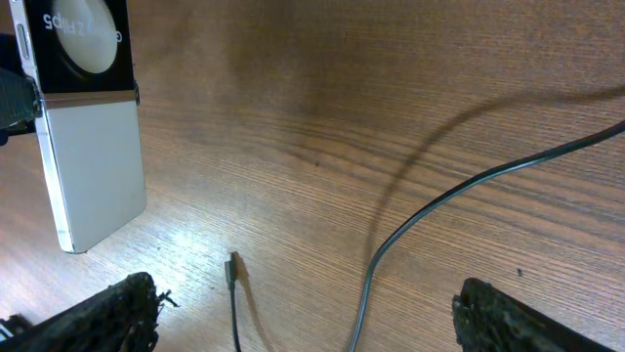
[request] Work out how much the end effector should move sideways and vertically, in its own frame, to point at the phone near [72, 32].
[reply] left by 11.7 cm, then up by 7.1 cm
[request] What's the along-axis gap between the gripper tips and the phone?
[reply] approximately 9.6 cm
